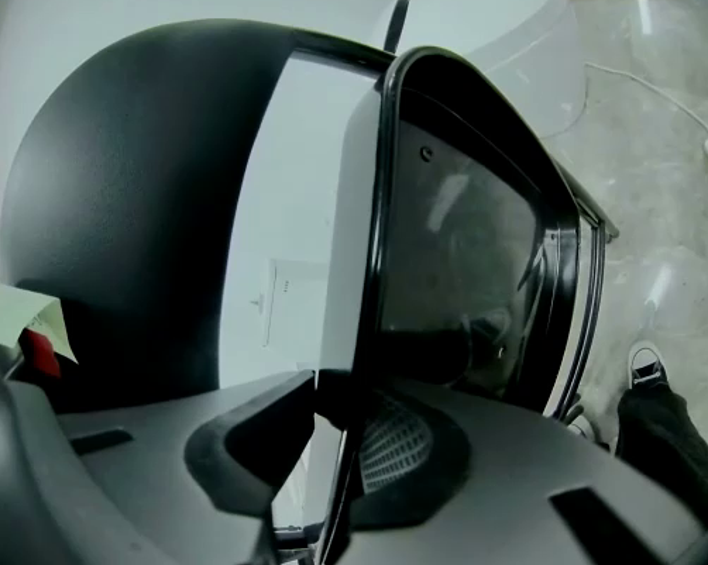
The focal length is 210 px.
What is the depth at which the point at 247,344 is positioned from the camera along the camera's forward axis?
1.274 metres

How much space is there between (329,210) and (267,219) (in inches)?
11.79

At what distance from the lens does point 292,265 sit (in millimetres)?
775

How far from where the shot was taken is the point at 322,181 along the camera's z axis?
35.17 inches

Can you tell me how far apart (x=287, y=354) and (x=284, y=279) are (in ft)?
1.240

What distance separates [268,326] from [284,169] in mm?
663

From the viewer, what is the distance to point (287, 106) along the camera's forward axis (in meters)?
0.663

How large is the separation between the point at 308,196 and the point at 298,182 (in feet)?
0.262

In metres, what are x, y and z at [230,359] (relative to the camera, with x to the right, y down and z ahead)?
(-0.845, 0.559, 1.306)

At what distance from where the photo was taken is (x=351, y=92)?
27.87 inches

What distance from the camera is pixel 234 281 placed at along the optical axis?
1008mm

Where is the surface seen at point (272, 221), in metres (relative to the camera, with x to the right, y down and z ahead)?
(-0.375, -0.282, 0.919)

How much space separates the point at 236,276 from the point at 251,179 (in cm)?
50.1

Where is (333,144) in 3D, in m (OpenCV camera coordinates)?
(-0.078, -0.601, 0.817)

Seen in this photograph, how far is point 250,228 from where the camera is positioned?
896 mm

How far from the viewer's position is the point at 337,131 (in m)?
0.791

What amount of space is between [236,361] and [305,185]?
1259 millimetres

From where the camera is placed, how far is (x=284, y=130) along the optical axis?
28.11 inches

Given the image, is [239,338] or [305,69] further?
[239,338]
